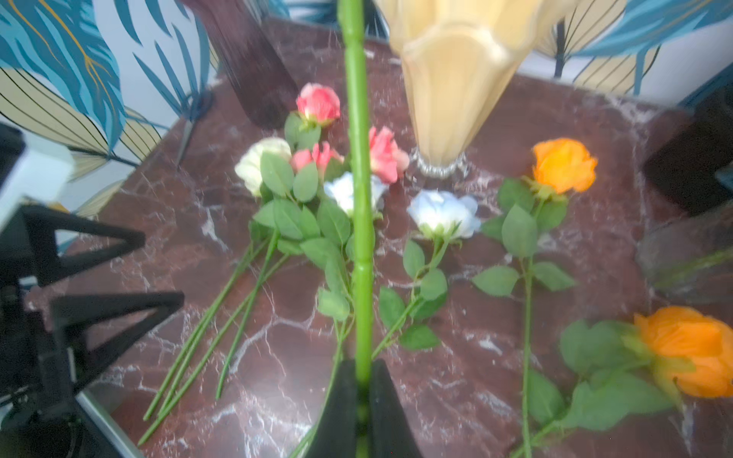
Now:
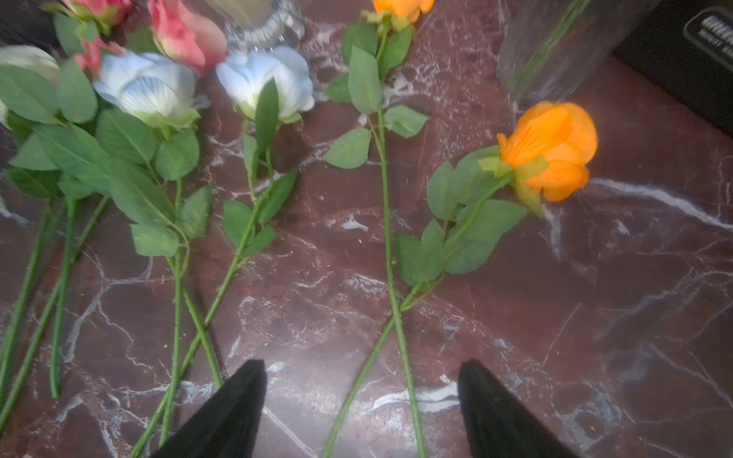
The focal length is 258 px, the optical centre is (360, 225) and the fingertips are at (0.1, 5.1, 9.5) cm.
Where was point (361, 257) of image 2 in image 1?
[492, 377]
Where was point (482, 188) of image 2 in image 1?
[616, 357]
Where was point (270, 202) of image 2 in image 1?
[422, 302]
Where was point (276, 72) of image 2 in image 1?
[459, 212]
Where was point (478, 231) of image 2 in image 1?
[615, 399]
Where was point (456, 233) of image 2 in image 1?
[592, 392]
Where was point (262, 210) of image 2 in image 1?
[415, 306]
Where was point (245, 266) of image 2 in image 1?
[389, 347]
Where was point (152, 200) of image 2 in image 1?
[342, 276]
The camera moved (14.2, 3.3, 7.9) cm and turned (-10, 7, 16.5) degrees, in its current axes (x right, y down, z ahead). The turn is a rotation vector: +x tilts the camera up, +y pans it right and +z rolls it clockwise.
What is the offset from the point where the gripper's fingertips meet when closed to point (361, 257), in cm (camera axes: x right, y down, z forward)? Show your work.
Same point in image 1: (492, 377)
Lens distortion: small
Corrected for the turn = (492, 377) rotated by (10, -7, -16.5) degrees = (474, 282)
Disparity in x = 474 − 361 = 113 px
Pixels from centre = 474 − 360 = 114 px
Depth = (focal length × move right − pixels from centre × move ahead) / disparity = (258 × 14.2 − 114 × 7.9) / 113 = (3663.6 − 900.6) / 113 = 2763 / 113 = 24.5 cm
Right of the camera ≈ 0.1 cm
Down from the camera ≈ 2.8 cm
From the fingertips = (right, down, depth) − fingertips = (0.1, 2.8, 24.5) − (0.1, 5.1, 9.5) = (0.0, -2.3, 15.0) cm
Would closing now pinch that exact spot? no
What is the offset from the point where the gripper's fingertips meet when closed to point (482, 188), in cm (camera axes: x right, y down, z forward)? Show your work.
Same point in image 1: (616, 357)
Lens distortion: small
Corrected for the turn = (616, 357) rotated by (10, -7, -16.5) degrees = (567, 234)
Disparity in x = 567 − 482 = 85 px
Pixels from centre = 567 − 360 = 207 px
Depth = (focal length × move right − pixels from centre × move ahead) / disparity = (258 × 14.2 − 207 × 7.9) / 85 = (3663.6 − 1635.3) / 85 = 2028.3 / 85 = 23.9 cm
Right of the camera ≈ 11.3 cm
Down from the camera ≈ -3.2 cm
From the fingertips = (right, down, depth) − fingertips = (11.3, -3.2, 23.9) − (0.1, 5.1, 9.5) = (11.2, -8.3, 14.4) cm
Would closing now pinch that exact spot? no
